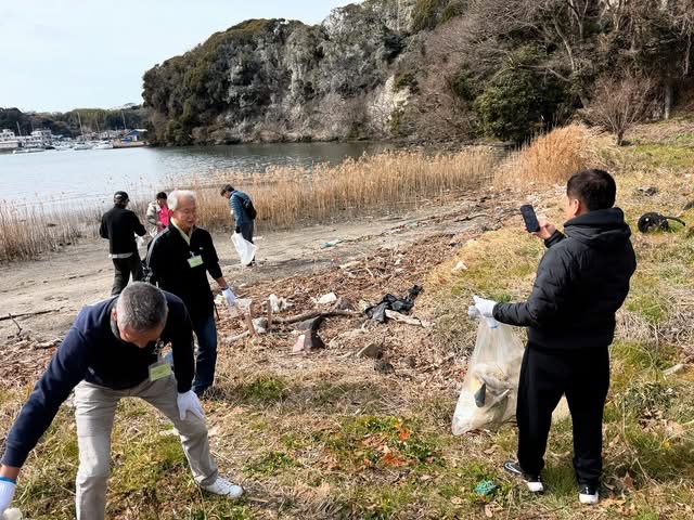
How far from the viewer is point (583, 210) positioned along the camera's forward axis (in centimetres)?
223

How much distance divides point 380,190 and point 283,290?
839 centimetres

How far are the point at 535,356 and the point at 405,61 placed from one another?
5398cm

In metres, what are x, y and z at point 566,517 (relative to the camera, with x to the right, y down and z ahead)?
(1.15, 1.35, 2.54)

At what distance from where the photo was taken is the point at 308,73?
6462cm

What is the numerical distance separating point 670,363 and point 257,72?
72.3 metres

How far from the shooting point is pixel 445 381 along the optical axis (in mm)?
4027

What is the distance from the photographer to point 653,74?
74.6ft

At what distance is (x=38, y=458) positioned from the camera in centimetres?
325

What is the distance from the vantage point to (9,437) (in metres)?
2.13

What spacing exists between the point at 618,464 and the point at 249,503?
217 cm

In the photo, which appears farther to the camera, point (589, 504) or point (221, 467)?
point (221, 467)

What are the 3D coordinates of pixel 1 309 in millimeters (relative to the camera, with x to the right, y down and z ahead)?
(-5616, 802, 7891)

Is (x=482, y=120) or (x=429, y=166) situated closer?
(x=429, y=166)

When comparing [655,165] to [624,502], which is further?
[655,165]

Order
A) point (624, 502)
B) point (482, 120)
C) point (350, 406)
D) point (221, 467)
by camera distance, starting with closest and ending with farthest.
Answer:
1. point (624, 502)
2. point (221, 467)
3. point (350, 406)
4. point (482, 120)

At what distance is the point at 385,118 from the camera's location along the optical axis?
50.8 metres

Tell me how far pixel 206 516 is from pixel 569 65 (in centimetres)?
2778

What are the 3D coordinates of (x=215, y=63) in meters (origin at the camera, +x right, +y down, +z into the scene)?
(-19.05, -28.46, 70.19)

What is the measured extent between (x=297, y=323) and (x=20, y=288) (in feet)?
22.1

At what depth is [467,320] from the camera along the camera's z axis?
4645mm

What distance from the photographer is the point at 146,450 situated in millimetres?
3266

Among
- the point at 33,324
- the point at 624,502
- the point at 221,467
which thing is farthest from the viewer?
the point at 33,324
